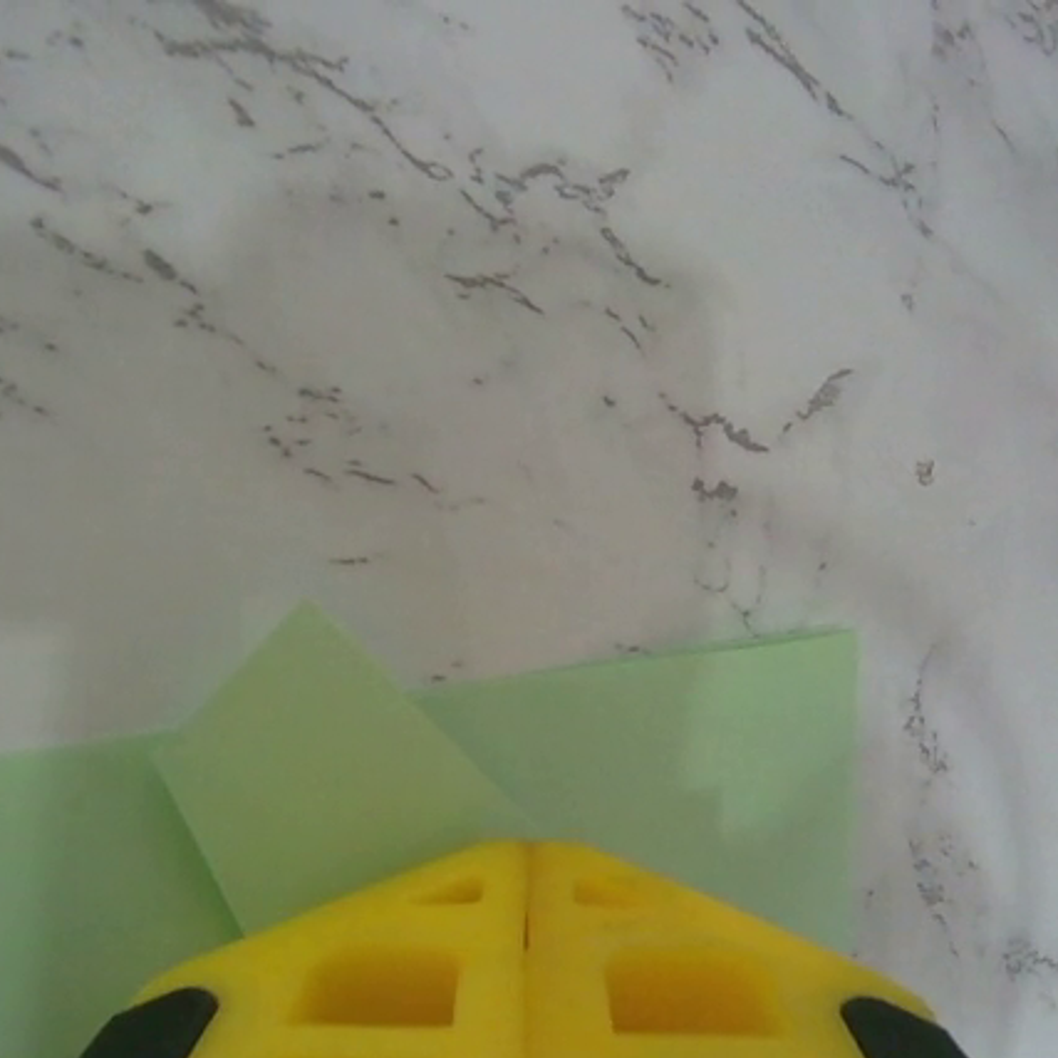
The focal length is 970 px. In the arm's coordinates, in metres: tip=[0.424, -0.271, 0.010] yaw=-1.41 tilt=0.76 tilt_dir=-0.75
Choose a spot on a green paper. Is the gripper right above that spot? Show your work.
Green paper: pixel (313, 786)
Where the gripper would land: (526, 892)
Gap right in the picture ≈ -0.022 m
Gap up in the picture ≈ 0.014 m
Picture right, in the arm's axes = (cos(yaw), sin(yaw)) = (cos(-1.41), sin(-1.41)) = (0.160, -0.987)
Picture up, in the arm's axes = (-sin(yaw), cos(yaw)) = (0.987, 0.160)
Move = gap right · picture right + gap up · picture up = -0.022 · (0.160, -0.987) + 0.014 · (0.987, 0.160) = (0.010, 0.024) m
Target = tip + move = (0.424, -0.271) + (0.010, 0.024) = (0.434, -0.247) m
Length of the move = √(0.010² + 0.024²) = 0.026 m
Lined up (within 0.02 m)? 0.026 ≥ 0.02, so no
